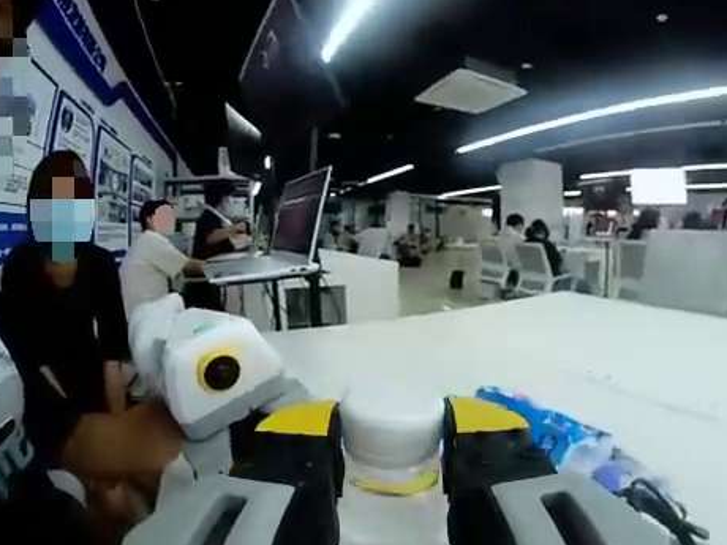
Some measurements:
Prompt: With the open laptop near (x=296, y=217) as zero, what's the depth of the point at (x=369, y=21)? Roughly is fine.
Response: 55in

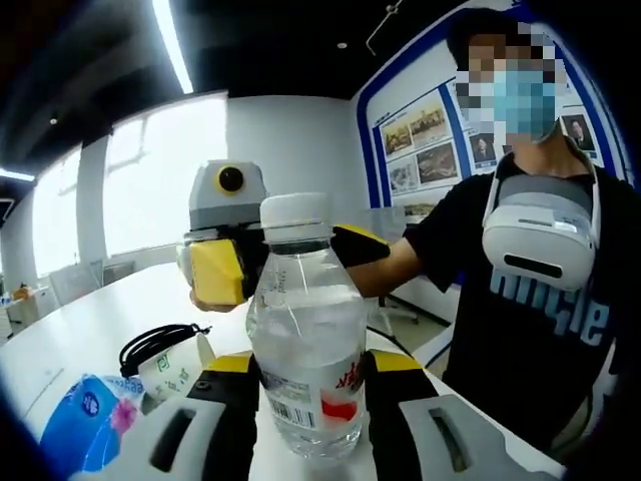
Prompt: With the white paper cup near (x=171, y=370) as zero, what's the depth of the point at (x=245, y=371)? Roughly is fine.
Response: -2in

